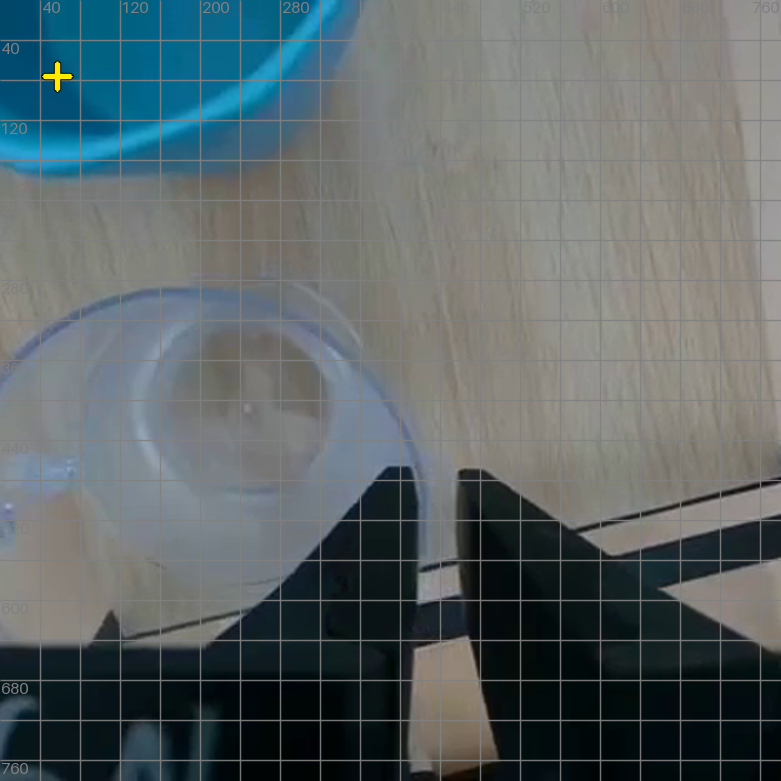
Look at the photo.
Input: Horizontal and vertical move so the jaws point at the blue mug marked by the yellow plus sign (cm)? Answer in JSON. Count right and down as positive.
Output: {"right_cm": -8.1, "down_cm": -6.6}
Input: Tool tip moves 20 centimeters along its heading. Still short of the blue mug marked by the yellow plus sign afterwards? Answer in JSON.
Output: {"answer": false}
